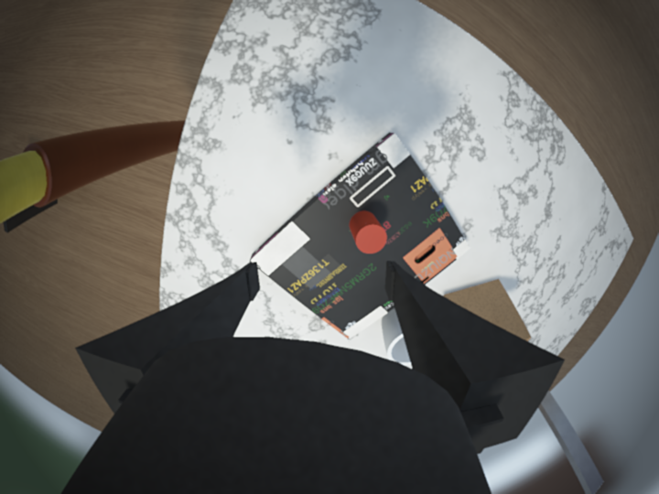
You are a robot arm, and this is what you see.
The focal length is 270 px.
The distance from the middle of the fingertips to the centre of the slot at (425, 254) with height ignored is 5 inches.
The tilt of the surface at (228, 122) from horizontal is 0°.
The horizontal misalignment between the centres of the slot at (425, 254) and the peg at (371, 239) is 3 inches.
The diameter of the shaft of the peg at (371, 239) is 1 inch.
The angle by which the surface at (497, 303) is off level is 72°.
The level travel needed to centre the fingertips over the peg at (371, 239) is 2 inches.
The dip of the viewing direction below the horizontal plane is 63°.
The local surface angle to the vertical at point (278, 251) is 90°.
